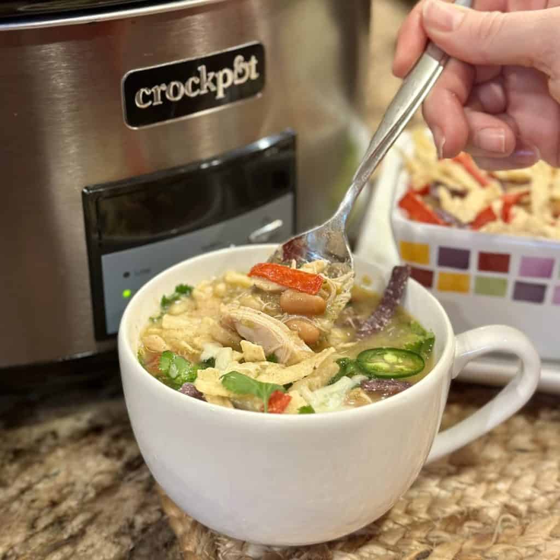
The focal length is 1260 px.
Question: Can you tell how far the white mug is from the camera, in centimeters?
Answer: 43

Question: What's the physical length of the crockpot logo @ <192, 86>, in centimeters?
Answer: 6

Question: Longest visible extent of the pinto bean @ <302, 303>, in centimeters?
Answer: 2

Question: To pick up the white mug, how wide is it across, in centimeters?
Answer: 14

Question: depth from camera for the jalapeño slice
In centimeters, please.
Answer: 48

